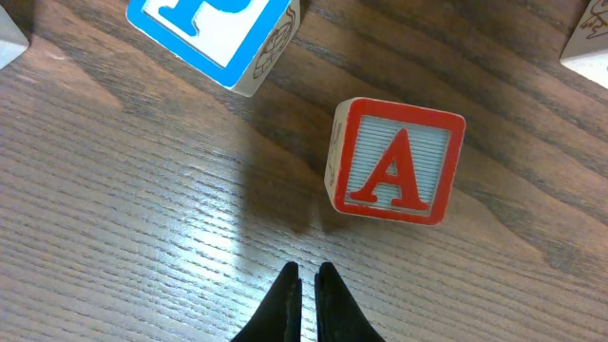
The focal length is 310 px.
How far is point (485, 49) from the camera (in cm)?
10.1
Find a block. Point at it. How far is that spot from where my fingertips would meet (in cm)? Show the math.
Where the fingertips would meet: pixel (303, 280), depth: about 9.5 cm
Block: pixel (395, 143), depth: about 7.6 cm
Forward = object depth - fingertip depth = 7.6 - 9.5 = -1.9 cm
Right of the fingertips: about 2.3 cm
Down from the fingertips: about -4.0 cm
Distance = sqrt(forward^2 + right^2 + down^2) = sqrt((-1.9)^2 + 2.3^2 + (-4.0)^2) = 5.0 cm
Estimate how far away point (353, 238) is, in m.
0.112
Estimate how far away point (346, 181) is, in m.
0.077
